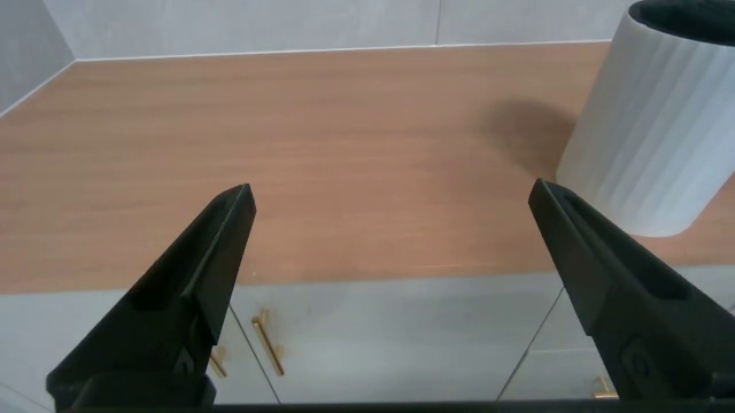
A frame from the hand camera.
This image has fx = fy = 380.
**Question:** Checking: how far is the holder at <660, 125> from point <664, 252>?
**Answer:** Close to 14.1cm.

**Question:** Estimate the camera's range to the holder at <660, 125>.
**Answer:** I'd say 30.4cm.

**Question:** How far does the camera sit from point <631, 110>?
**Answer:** Point <631, 110> sits about 31.7cm away.

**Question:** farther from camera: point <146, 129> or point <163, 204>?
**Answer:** The more distant is point <146, 129>.

